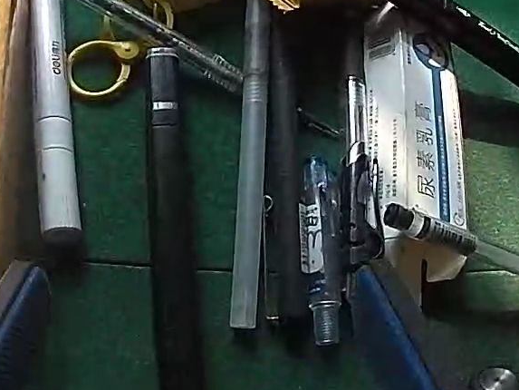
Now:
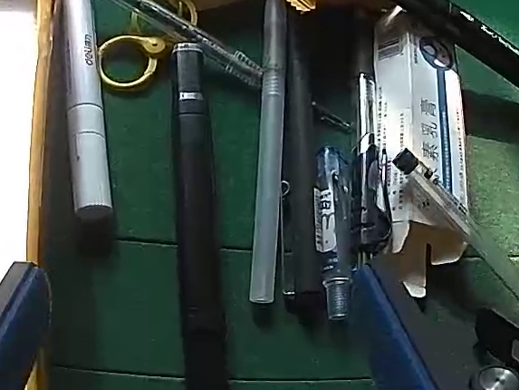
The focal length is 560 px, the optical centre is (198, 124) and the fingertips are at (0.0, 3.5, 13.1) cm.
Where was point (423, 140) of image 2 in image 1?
[417, 147]
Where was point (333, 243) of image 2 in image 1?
[320, 263]
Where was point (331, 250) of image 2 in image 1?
[317, 271]
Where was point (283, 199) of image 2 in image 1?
[266, 215]
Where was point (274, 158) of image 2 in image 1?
[256, 170]
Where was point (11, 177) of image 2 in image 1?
out of view
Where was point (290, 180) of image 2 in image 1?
[273, 193]
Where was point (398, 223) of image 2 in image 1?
[391, 239]
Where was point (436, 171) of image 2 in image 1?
[432, 181]
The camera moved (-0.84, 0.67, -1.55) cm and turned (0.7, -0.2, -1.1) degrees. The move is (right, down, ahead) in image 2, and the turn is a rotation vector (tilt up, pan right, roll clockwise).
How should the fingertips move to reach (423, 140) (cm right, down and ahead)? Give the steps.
Same point in image 1: (417, 147)
Lens distortion: too large to triangulate
Depth by eye ≈ 21.8 cm
Right of the camera ≈ 9.3 cm
Down from the camera ≈ 0.6 cm
Offset = (right, down, depth) − fingertips = (9.3, 0.6, 21.8) − (0.0, 3.5, 13.1) = (9.3, -2.9, 8.7) cm
Between the fingers? no
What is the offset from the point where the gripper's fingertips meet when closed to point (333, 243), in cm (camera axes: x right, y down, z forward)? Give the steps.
Same point in image 1: (320, 263)
Lens distortion: small
With the camera's turn undone = (320, 263) rotated by (-0.7, 0.2, 1.1) degrees = (320, 273)
Parallax in y = 273 − 243 = 30 px
Pixels from centre = 273 − 124 = 149 px
Depth = (focal length × move down − pixels from centre × move ahead) ÷ parallax = (560 × 0.67 − 149 × (-1.55)) ÷ 30 = (375.2 − (-230.95)) ÷ 30 = 606.15 ÷ 30 = 20.2 cm
Right of the camera ≈ 5.1 cm
Down from the camera ≈ 4.4 cm
Offset = (right, down, depth) − fingertips = (5.1, 4.4, 20.2) − (0.0, 3.5, 13.1) = (5.1, 0.9, 7.1) cm
Between the fingers? no
